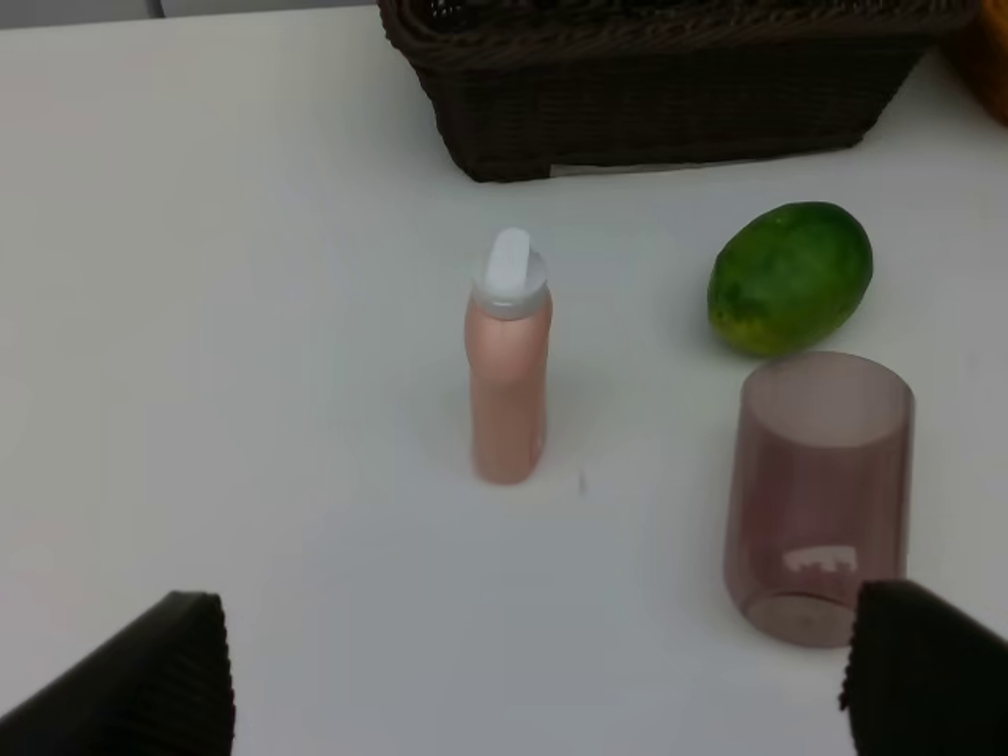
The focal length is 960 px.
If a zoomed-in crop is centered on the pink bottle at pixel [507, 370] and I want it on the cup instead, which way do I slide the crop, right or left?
right
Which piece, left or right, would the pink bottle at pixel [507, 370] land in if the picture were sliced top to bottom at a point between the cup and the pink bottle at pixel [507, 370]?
left
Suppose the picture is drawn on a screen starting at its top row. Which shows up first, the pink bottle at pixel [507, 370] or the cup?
the pink bottle
